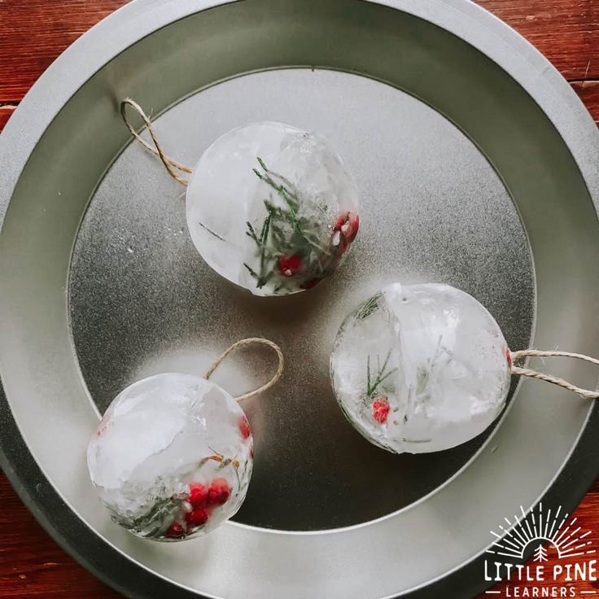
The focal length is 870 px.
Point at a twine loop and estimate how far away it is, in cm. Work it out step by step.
Position in the image: (157, 143)
Opposite edges: (122, 101), (186, 184)
Size in the image = sqrt((186 - 122)**2 + (184 - 101)**2) = 105 px
True size ~ 4.3 cm
Distance = focal length * true size / size in the image = 870 * 4.3 / 105 = 35.6 cm
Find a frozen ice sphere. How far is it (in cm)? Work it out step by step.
Position in the image: (420, 368)
Opposite edges: (330, 369), (509, 366)
Size in the image = sqrt((509 - 330)**2 + (369 - 366)**2) = 179 px
True size ~ 6.5 cm
Distance = focal length * true size / size in the image = 870 * 6.5 / 179 = 31.6 cm
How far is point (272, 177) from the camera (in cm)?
30.8
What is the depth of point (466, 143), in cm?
36.9
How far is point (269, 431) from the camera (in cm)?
36.5
